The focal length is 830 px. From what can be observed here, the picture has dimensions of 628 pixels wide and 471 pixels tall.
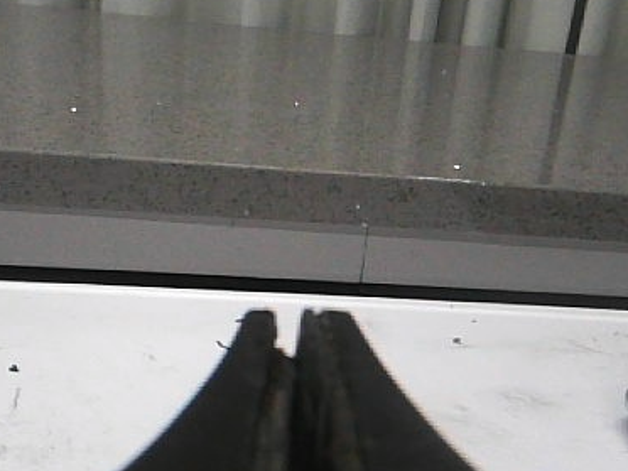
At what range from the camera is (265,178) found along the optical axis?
569 millimetres

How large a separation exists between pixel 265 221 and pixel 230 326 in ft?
0.264

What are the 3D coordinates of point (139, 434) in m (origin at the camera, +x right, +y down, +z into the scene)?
(-0.091, 0.103, 0.438)

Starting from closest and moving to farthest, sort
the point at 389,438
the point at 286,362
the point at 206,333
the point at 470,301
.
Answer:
the point at 389,438, the point at 286,362, the point at 206,333, the point at 470,301

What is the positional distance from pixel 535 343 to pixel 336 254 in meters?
0.151

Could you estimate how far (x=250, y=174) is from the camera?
0.567m

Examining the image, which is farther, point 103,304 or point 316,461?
point 103,304

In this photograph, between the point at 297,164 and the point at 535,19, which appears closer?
the point at 297,164

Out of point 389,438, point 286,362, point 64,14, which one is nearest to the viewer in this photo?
point 389,438

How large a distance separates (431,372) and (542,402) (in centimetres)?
6.8

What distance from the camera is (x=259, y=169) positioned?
56.6 centimetres

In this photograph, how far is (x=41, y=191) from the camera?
562 mm

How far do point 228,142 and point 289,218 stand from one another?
3.06 inches

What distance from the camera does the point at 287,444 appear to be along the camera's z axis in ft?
0.310

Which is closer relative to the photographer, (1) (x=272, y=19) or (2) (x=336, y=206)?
(2) (x=336, y=206)

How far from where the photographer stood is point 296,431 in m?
0.107

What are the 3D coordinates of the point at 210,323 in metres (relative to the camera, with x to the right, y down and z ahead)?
(-0.069, 0.058, 0.555)

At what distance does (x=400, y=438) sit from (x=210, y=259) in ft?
1.713

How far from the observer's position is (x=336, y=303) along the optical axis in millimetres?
598

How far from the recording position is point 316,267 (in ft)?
2.006

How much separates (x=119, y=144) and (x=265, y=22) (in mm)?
569

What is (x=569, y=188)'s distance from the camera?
1.948 feet

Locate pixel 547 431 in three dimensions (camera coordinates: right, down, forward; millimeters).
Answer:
(132, 110, 481)
